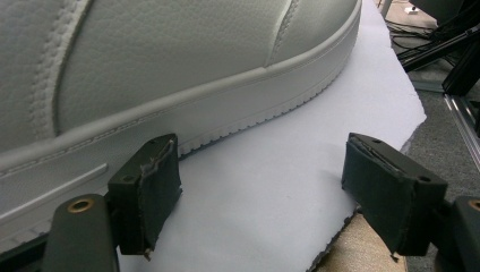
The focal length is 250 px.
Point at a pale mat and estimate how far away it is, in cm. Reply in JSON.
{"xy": [283, 187], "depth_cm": 10.7}
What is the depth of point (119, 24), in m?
0.07
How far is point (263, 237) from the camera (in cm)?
9.3
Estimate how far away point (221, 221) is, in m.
0.10
